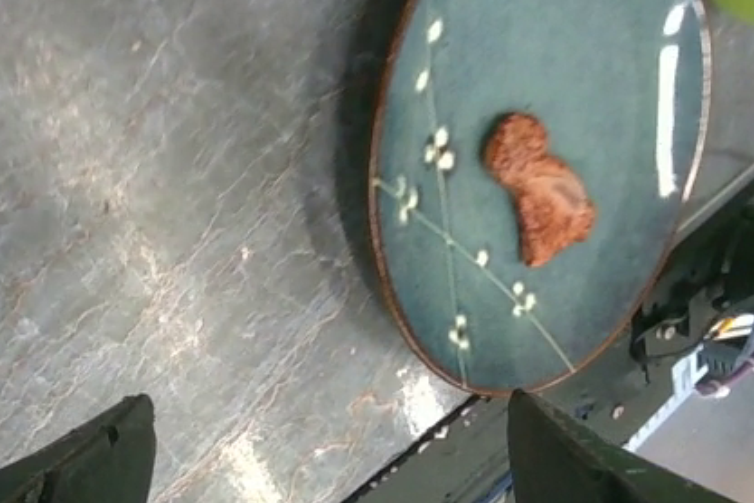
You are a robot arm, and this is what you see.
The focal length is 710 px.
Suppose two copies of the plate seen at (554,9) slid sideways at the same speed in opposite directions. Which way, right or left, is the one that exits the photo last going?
left

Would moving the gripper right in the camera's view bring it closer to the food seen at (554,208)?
yes

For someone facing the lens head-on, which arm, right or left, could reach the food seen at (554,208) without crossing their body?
left

